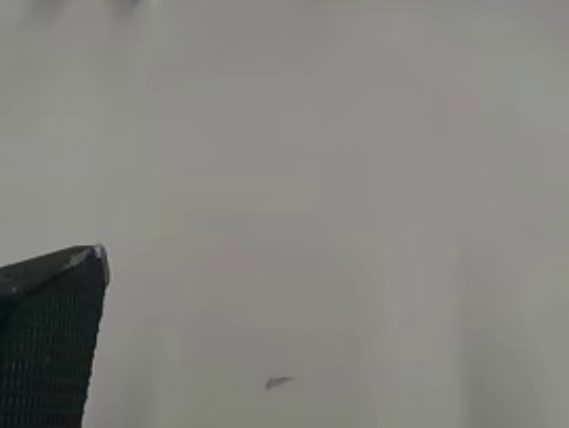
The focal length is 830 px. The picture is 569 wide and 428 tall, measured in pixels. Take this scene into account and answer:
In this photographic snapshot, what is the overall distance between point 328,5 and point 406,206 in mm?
114

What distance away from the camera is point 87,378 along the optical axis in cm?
9.4

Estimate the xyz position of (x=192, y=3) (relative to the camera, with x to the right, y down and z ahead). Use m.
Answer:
(-0.035, -0.082, 0.321)

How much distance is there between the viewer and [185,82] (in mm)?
284

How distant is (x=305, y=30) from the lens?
302 millimetres

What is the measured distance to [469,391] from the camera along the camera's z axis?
0.187m

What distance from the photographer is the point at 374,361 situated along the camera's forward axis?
0.640 ft

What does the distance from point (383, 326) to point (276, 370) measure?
0.093 ft

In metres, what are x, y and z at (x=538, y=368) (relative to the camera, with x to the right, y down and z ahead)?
(0.058, 0.035, 0.189)

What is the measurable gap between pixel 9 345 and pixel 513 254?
0.538 ft

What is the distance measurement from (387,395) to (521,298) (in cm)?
4.4

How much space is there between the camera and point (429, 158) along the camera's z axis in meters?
0.244

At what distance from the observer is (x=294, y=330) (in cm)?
20.4

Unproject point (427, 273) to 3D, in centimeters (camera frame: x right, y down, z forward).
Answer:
(3.7, 1.5, 21.3)

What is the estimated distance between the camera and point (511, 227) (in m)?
0.221

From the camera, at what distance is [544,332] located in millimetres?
196

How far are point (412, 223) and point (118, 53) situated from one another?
135 millimetres

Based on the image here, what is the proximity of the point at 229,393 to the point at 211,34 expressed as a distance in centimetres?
15.6
